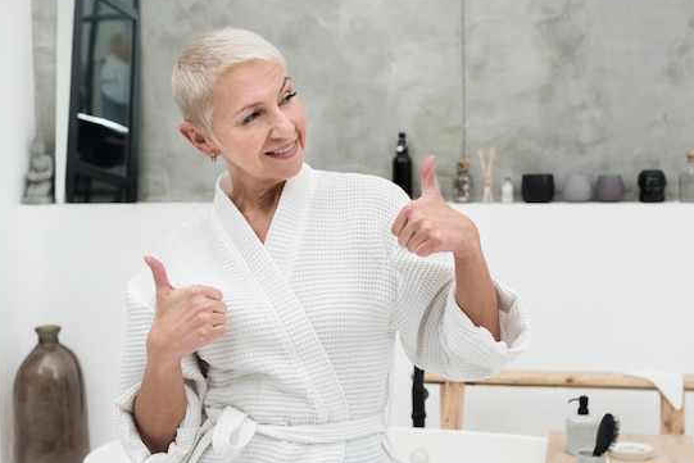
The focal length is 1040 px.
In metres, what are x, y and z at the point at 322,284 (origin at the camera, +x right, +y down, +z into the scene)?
(-0.04, 0.08, 1.58)

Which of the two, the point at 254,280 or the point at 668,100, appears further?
the point at 668,100

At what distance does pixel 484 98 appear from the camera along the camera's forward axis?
154 inches

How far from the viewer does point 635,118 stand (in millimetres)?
3791

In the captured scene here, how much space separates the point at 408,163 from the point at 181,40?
1091mm

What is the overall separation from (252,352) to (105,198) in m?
2.86

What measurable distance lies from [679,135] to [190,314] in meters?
2.72

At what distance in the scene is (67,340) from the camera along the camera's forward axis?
4.29m

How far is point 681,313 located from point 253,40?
2497mm

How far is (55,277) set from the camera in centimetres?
428

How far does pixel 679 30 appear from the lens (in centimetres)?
374

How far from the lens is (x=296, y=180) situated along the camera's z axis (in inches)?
66.2

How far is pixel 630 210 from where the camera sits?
12.0 feet

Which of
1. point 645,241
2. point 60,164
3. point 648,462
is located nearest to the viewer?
point 648,462

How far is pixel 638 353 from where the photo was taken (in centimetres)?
367

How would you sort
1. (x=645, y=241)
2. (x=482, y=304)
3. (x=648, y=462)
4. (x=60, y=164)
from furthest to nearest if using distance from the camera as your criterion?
(x=60, y=164), (x=645, y=241), (x=648, y=462), (x=482, y=304)

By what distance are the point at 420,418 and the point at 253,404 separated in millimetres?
1804

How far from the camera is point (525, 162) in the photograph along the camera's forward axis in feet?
12.8

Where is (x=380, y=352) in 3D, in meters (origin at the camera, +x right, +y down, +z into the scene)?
(0.05, 0.19, 1.61)

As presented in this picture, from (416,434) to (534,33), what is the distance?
5.11ft

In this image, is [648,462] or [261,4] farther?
[261,4]

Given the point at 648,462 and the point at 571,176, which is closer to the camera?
the point at 648,462

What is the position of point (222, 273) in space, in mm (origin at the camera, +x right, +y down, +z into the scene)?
(-197, 67, 1648)
